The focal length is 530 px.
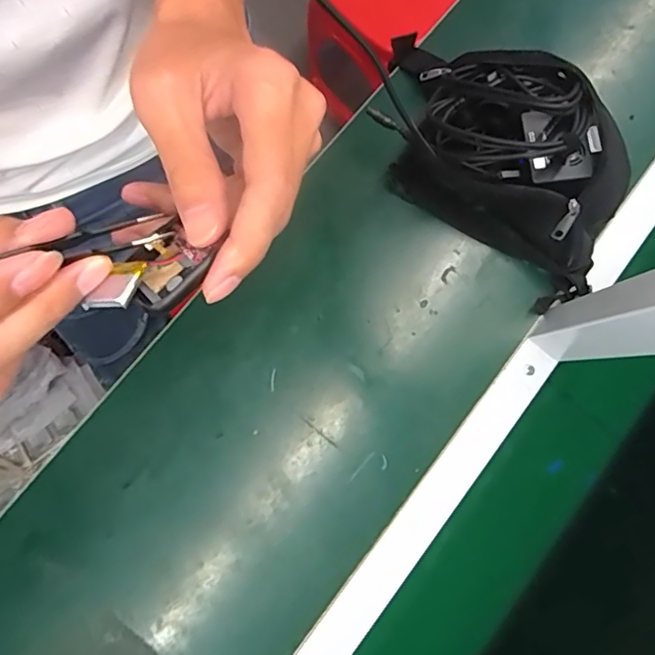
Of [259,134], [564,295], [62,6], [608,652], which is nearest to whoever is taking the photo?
[259,134]

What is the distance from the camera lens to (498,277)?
549 mm

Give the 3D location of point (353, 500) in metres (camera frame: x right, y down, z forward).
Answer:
(0.031, 0.162, 0.546)

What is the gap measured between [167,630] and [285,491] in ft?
0.515

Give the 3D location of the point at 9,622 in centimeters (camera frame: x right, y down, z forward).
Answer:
(-28.5, 26.3, 57.3)

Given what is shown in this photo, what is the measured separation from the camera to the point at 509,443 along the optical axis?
549 millimetres

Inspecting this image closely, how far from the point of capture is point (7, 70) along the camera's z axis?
317mm

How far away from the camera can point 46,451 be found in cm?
108.3

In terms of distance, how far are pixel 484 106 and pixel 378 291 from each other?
0.218m

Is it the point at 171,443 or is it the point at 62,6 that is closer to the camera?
the point at 62,6

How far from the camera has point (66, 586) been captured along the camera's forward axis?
22.49 inches

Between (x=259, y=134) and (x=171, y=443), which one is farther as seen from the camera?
(x=171, y=443)

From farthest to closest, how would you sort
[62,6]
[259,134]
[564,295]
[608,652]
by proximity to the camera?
[608,652] → [564,295] → [62,6] → [259,134]

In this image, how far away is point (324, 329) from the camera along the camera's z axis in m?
0.560

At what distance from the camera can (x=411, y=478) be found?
53.7 cm

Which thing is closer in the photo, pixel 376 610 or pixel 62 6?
pixel 62 6

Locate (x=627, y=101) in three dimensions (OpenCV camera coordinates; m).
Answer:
(0.347, -0.260, 0.540)

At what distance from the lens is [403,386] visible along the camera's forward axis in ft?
1.800

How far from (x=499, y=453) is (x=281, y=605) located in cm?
25.1

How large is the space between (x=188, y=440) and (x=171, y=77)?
417 mm

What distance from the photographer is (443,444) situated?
534 mm

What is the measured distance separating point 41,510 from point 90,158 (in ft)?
1.145

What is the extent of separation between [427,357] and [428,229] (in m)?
0.136
